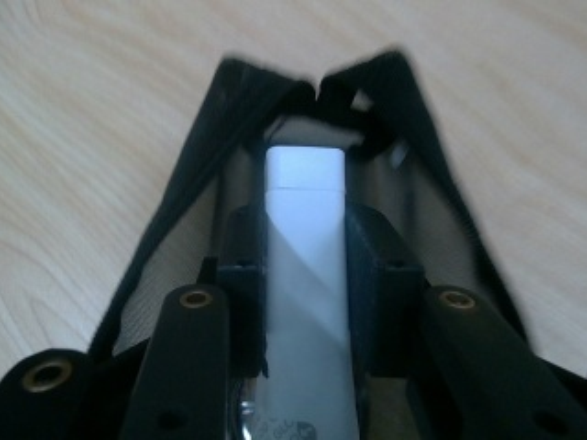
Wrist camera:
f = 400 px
Q: Which is the far one, the spot at pixel (x=101, y=145) or the spot at pixel (x=210, y=413)? Answer in JSON.
A: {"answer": "spot at pixel (x=101, y=145)"}
Q: what depth is the spot at pixel (x=43, y=308) at
(Unit: m) Round it. Answer in JSON.
A: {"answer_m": 0.16}
Q: Which of the spot at pixel (x=461, y=87) and the spot at pixel (x=270, y=402) is at the front, depth-wise? Answer in JSON.
A: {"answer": "spot at pixel (x=270, y=402)"}
Q: Estimate the distance between the camera and the spot at pixel (x=118, y=37). (Unit: m) Round it. Answer in JSON.
A: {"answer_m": 0.20}
Q: Along the viewing direction, how far away is the spot at pixel (x=237, y=48) in m? Round it. Answer in JSON.
A: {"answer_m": 0.20}
